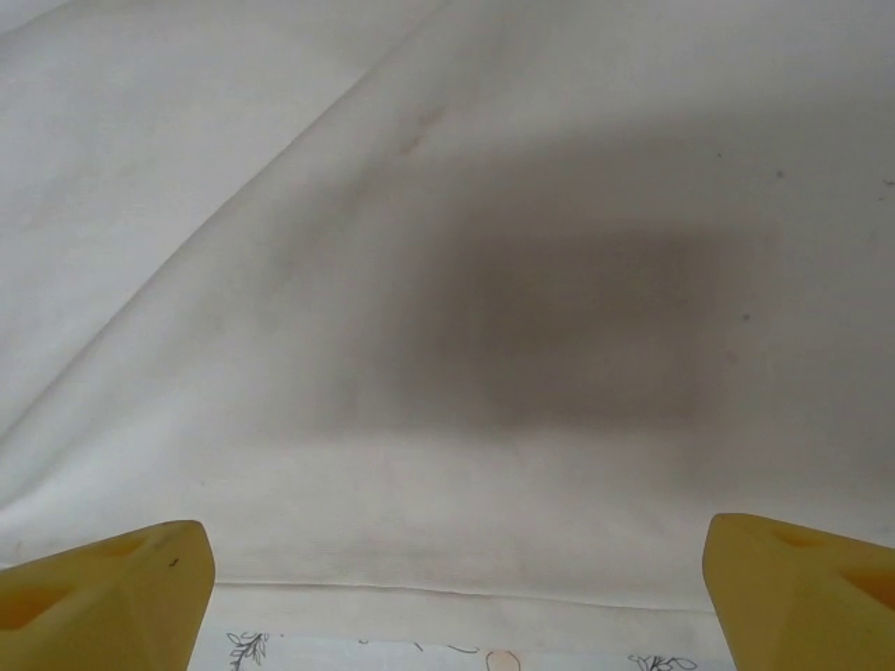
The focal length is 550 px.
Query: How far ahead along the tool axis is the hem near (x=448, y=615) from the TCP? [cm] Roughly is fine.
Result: 4
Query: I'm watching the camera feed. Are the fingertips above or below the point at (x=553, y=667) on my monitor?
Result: above
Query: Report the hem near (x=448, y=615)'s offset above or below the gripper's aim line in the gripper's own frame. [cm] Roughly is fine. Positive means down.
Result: 7
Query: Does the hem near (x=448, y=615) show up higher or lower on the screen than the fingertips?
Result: lower
